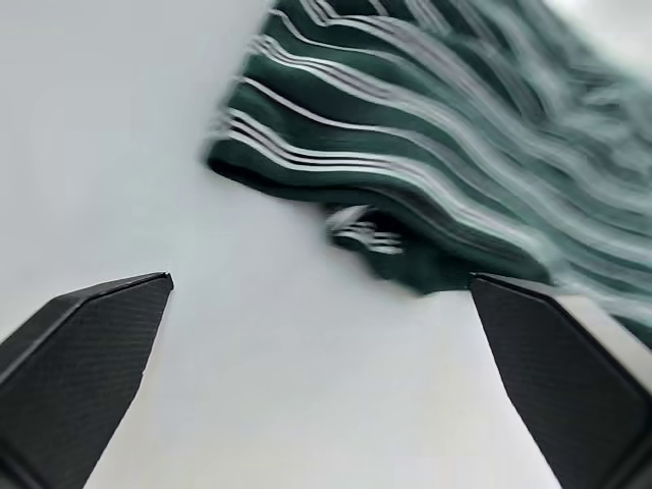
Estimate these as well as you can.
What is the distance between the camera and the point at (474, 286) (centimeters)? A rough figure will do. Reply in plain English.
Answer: 10 cm or so.
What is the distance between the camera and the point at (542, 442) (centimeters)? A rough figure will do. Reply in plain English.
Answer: 7 cm or so.
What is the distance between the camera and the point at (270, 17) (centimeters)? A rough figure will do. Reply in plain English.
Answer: 16 cm or so.
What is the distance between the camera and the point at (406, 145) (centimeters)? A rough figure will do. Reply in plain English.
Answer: 16 cm or so.
